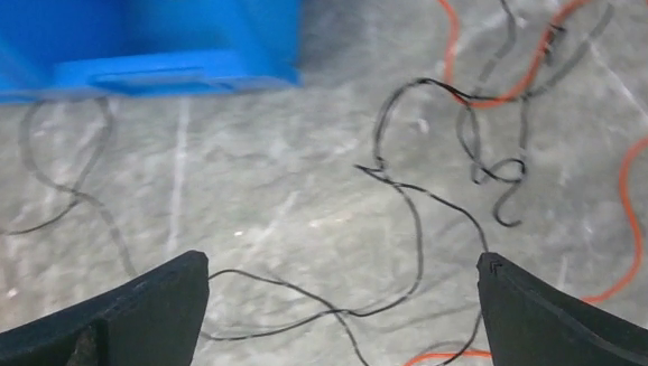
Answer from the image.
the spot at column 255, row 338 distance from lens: 299 millimeters
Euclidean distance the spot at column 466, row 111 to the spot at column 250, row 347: 190 millimeters
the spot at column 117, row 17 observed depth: 329 millimeters
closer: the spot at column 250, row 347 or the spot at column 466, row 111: The spot at column 466, row 111
